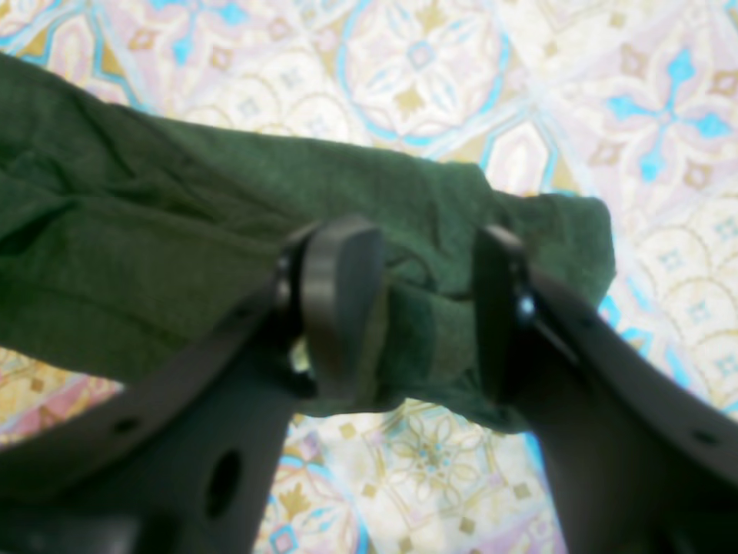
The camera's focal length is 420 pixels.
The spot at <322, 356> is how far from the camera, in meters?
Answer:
approximately 0.091 m
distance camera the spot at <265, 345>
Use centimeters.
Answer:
approximately 8.4 cm
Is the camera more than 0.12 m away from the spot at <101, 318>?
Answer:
yes
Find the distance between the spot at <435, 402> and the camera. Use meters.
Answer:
approximately 0.209 m
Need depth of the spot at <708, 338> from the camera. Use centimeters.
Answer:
approximately 18.8 cm
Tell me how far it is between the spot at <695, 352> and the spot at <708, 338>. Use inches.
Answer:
approximately 0.4 in
